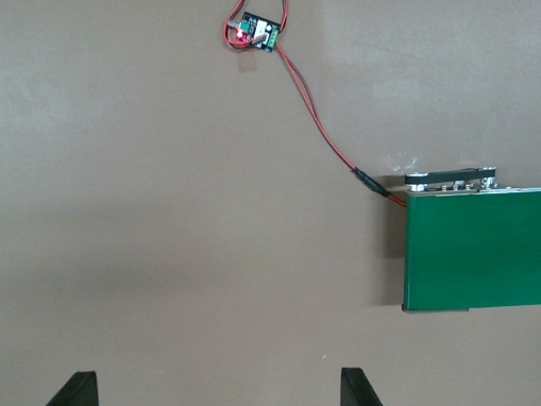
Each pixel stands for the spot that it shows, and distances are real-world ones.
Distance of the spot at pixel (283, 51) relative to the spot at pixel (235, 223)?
23.5 cm
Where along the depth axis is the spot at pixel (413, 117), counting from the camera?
55.9 cm
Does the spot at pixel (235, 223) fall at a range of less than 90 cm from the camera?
Yes
